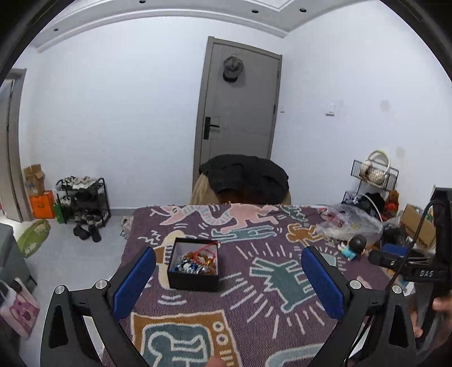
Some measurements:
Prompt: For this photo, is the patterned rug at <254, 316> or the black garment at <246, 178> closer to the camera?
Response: Going with the patterned rug.

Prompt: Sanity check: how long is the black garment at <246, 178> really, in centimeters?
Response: About 49.2 cm.

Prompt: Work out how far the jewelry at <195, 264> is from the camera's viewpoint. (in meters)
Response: 0.372 m, roughly.

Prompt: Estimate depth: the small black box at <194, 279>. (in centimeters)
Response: Close to 31.2 cm.

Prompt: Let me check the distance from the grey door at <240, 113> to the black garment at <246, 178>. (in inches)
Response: Looks like 44.7 in.

